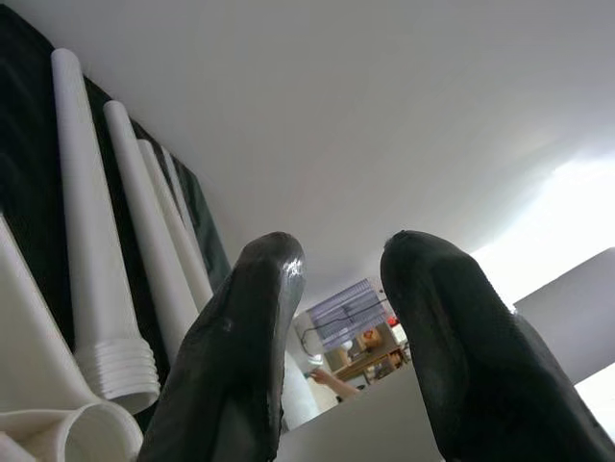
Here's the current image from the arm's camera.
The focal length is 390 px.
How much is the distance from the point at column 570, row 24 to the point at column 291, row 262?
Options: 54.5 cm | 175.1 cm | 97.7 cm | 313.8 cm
97.7 cm

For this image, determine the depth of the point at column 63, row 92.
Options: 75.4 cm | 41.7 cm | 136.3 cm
41.7 cm

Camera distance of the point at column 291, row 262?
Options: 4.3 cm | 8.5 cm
8.5 cm

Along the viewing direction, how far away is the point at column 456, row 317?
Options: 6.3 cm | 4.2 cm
6.3 cm

